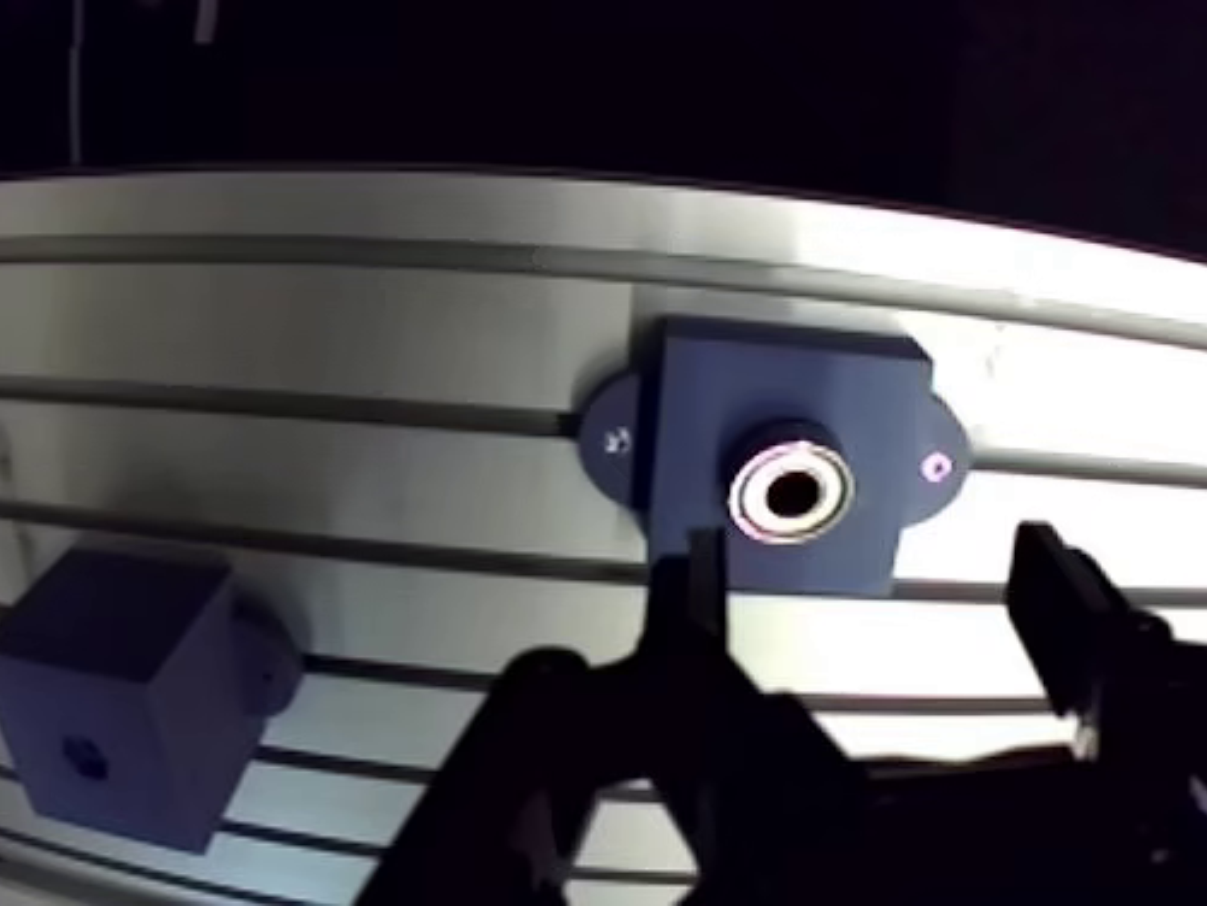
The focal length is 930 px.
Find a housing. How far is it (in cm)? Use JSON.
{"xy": [743, 386], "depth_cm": 25.1}
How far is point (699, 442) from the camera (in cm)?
25.6
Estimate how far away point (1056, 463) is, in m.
0.29
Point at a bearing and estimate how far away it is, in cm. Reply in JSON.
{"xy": [791, 492], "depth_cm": 26.2}
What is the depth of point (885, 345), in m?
0.26
